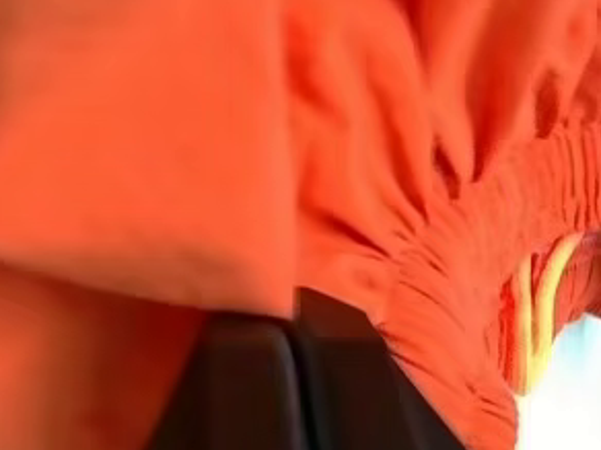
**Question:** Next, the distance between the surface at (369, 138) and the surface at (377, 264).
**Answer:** Approx. 0.6 inches

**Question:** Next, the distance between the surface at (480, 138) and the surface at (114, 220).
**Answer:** Approx. 2.5 inches

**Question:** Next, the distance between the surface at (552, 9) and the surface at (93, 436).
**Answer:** Approx. 3.3 inches

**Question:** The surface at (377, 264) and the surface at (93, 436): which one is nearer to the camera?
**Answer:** The surface at (93, 436)

